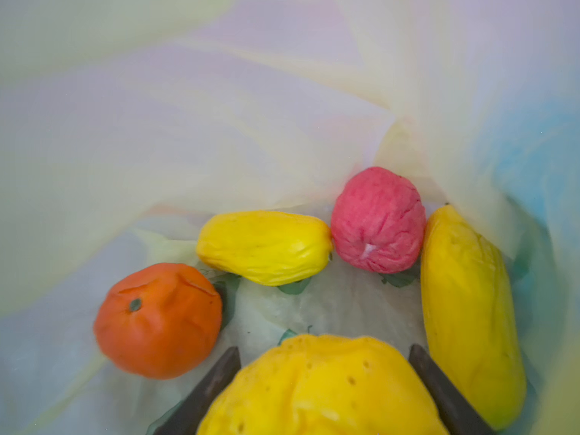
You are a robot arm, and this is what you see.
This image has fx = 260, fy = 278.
**Question:** Tell me which of the orange-red ball at x=159, y=320 and the bumpy yellow fruit is more distant from the lens. Answer in a sentence.
**Answer:** Of the orange-red ball at x=159, y=320 and the bumpy yellow fruit, the one farther from the camera is the orange-red ball.

**Question:** How much jaw opening does the pink-red ball at x=378, y=221 require? Answer in a sentence.
**Answer:** To grasp the pink-red ball at x=378, y=221, the gripper must open about 61 millimeters.

**Question:** Could you estimate how far the pink-red ball at x=378, y=221 is from the camera? Answer in a sentence.
**Answer:** From the lens, the pink-red ball at x=378, y=221 is about 159 millimeters away.

